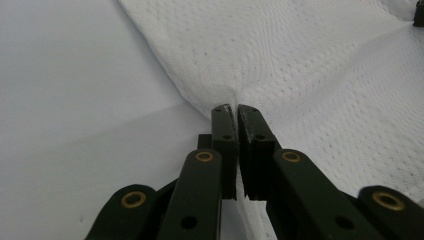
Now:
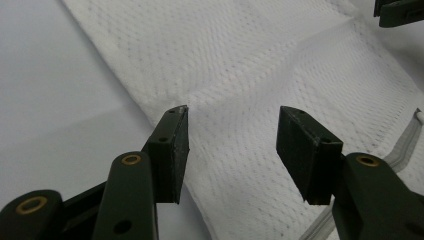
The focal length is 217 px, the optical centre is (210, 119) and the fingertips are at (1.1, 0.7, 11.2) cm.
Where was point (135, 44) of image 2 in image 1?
[186, 33]
